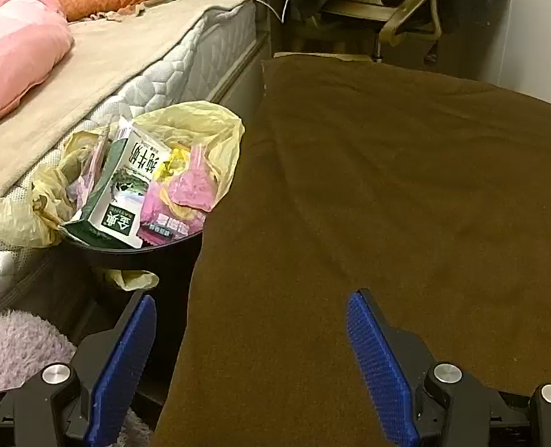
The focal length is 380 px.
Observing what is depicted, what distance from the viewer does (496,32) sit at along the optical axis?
1235mm

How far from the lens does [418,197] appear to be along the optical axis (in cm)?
29.7

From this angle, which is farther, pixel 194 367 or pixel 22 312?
pixel 22 312

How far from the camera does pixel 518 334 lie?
7.99 inches

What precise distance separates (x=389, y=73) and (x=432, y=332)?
0.400 metres

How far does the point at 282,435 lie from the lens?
15.9 cm

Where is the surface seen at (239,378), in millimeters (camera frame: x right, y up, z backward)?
(-17, -78, -182)

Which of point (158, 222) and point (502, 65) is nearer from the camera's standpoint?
point (158, 222)

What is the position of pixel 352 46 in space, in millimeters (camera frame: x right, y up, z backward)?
(325, 721, -1448)

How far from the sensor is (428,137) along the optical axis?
372mm

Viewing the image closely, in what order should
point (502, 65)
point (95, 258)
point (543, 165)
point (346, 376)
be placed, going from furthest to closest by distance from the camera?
point (502, 65) → point (543, 165) → point (95, 258) → point (346, 376)

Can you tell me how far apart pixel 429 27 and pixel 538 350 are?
115.1cm

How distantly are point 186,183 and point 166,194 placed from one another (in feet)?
0.076

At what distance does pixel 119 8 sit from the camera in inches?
38.02

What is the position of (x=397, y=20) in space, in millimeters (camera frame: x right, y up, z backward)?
(368, 585, -979)

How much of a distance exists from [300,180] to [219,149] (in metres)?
0.094

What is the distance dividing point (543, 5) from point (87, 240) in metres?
1.312

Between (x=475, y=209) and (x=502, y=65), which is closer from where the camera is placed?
(x=475, y=209)

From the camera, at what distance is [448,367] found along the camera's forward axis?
78 millimetres

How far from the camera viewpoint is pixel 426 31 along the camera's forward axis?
105.1 centimetres

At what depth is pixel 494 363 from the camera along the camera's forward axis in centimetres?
18.8

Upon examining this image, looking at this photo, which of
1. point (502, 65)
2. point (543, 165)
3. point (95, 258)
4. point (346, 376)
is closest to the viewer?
point (346, 376)

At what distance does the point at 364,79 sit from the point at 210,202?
272 mm
